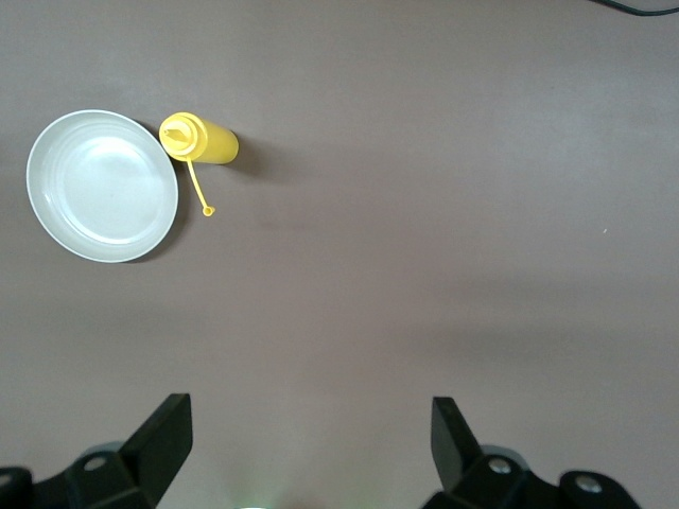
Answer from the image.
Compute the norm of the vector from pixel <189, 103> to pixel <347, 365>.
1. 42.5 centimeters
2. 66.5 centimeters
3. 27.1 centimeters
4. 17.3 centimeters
1
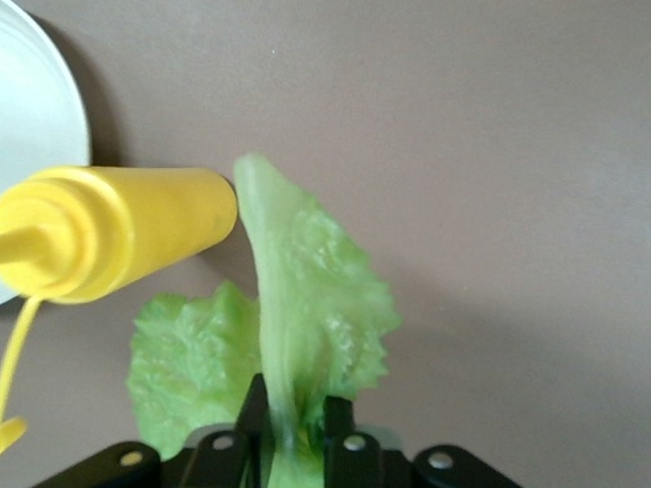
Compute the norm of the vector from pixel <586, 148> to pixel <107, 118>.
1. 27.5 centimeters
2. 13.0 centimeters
1
